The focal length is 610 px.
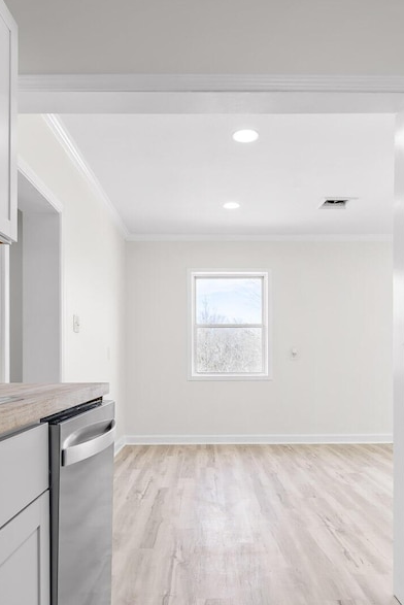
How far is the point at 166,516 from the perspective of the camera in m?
3.63

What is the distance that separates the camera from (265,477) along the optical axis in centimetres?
497

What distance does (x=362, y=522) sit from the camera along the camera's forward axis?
354 centimetres

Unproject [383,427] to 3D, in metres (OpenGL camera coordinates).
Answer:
(2.21, -1.52, -7.24)

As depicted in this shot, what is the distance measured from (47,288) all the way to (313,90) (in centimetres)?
215

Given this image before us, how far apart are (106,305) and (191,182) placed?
145 centimetres

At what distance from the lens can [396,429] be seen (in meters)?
2.47

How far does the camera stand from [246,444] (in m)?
7.09

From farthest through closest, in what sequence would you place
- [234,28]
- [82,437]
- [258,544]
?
[258,544]
[234,28]
[82,437]

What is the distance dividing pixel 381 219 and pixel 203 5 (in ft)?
14.8

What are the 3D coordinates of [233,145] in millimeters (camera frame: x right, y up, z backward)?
(222, 1082, -4359)

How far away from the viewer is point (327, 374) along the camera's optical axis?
727 centimetres

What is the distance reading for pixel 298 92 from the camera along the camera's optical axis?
2455 millimetres

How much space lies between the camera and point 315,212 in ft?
20.6

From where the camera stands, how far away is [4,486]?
102 centimetres

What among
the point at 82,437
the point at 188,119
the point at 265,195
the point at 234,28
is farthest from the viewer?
the point at 265,195

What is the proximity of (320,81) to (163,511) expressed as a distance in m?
2.64

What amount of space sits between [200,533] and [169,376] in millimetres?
4009

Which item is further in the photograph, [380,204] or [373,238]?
[373,238]

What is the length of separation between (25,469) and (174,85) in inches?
69.5

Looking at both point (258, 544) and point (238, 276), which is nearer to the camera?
point (258, 544)

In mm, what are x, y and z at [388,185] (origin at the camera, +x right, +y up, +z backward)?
(1612, 1006, -5338)

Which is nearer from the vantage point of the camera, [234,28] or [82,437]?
[82,437]
